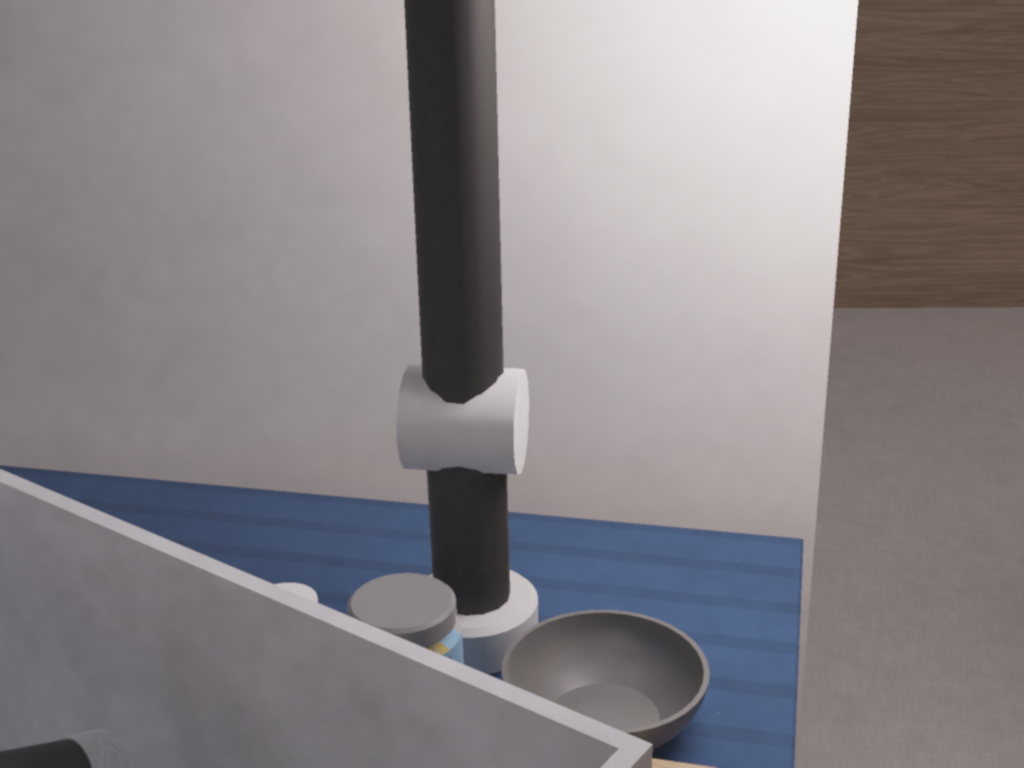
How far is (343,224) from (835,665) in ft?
3.640

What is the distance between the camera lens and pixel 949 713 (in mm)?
1683

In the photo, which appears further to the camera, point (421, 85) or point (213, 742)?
point (421, 85)

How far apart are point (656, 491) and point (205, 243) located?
0.421 metres

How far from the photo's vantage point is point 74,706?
1.861ft

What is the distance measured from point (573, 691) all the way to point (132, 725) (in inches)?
11.34

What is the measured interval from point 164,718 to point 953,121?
279.6 cm

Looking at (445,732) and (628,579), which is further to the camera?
(628,579)

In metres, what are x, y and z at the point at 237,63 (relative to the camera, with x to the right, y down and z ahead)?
(-0.211, -0.246, 0.974)

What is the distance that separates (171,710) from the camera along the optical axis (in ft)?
1.697

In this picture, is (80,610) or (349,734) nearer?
(349,734)

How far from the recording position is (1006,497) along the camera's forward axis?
7.304 ft

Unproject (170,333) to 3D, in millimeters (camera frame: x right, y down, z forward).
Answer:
(-291, -43, 1081)

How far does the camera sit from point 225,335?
1070 millimetres

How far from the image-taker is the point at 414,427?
2.350ft

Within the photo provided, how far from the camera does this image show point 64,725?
579 millimetres

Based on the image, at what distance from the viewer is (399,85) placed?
37.45 inches
